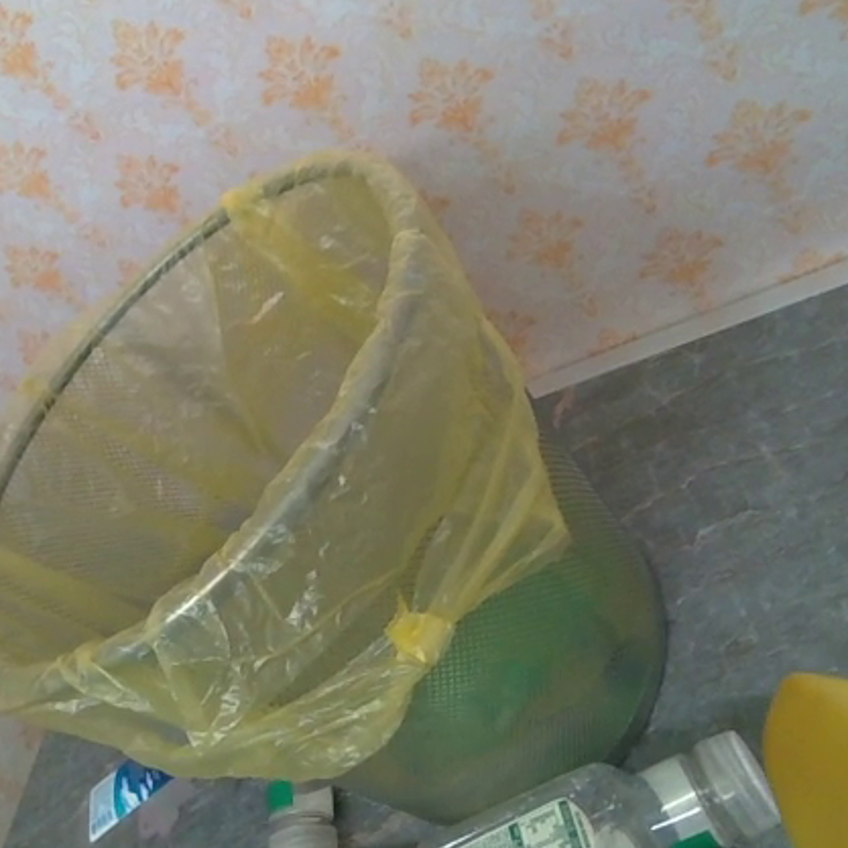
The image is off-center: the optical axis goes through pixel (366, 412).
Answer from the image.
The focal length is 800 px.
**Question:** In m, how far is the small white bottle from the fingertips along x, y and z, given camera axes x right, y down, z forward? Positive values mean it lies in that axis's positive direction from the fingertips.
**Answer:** (-0.038, 0.213, 0.372)

